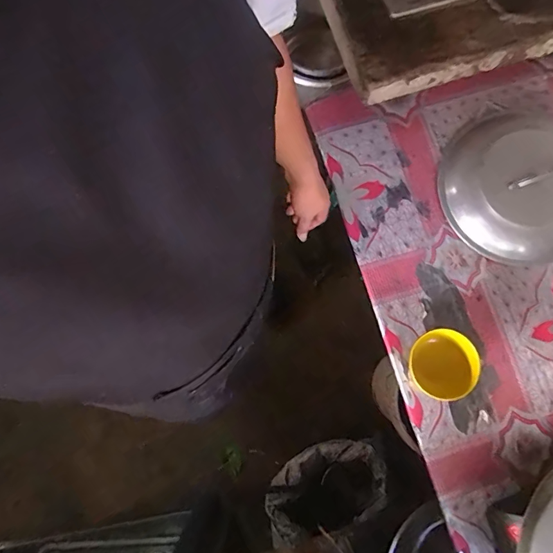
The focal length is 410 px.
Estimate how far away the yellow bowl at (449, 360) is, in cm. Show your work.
Opposite edges: (444, 328), (444, 401)
True span ≈ 12.6 cm
Span in pixels = 401 − 328 = 73 px
Depth = focal length × true span / span in pixels = 410 × 12.6 / 73 = 70.8 cm
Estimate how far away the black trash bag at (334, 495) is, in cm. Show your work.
Opposite edges: (264, 497), (387, 498)
True span ≈ 37.0 cm
Span in pixels = √((387 − 264)² + (498 − 497)²) = 123 px
Depth = focal length × true span / span in pixels = 410 × 37.0 / 123 = 123.3 cm
